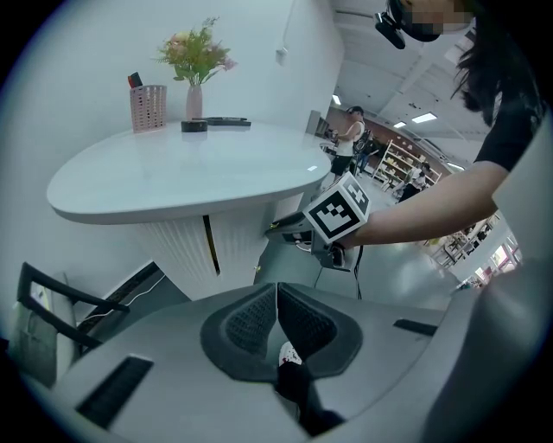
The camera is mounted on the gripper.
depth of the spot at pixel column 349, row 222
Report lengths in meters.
0.159 meters
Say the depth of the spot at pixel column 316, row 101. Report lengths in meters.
1.440 meters
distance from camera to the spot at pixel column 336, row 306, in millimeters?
65 millimeters
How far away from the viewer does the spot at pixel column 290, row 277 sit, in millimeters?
858 millimeters
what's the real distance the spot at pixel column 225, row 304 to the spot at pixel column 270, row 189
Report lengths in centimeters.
7.5 centimeters
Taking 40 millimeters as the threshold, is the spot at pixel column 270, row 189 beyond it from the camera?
yep
